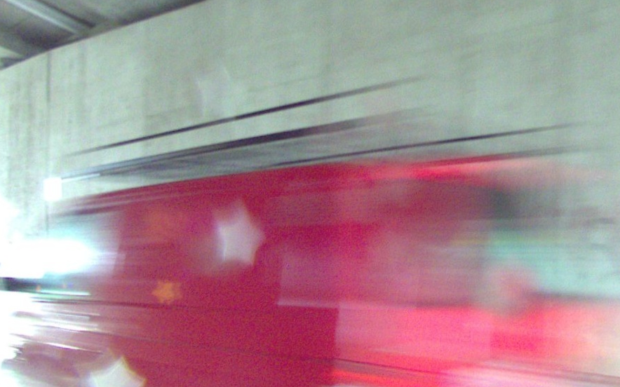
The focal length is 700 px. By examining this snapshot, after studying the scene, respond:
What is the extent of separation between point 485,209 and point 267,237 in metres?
1.13

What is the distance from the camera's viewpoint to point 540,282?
2075mm

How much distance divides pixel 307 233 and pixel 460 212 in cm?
76

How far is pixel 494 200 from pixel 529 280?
1.12 feet

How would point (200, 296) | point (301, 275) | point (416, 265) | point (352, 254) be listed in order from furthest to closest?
point (200, 296)
point (301, 275)
point (352, 254)
point (416, 265)

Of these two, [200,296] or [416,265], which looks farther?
[200,296]

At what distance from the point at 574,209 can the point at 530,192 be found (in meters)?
0.17

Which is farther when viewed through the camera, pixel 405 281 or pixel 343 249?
pixel 343 249

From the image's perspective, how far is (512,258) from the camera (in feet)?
7.22

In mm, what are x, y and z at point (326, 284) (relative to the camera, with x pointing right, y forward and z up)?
(74, 2787, -355)

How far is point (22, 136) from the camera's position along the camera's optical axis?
18133mm

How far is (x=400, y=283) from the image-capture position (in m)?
2.48

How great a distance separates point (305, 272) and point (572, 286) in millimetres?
1215

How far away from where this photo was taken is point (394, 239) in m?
2.59

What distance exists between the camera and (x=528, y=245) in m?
2.16

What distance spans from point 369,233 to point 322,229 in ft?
0.89

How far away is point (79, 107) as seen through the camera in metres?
16.0

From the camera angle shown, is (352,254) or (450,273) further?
(352,254)

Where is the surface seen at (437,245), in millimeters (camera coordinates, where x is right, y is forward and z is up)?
(453, 2429, -176)

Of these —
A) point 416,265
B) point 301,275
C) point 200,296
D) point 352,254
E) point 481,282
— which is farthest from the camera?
point 200,296

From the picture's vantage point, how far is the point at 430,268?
2409 millimetres

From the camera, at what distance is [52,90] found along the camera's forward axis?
1700 centimetres

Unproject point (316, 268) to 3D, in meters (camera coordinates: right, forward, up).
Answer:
(0.04, 2.86, -0.30)
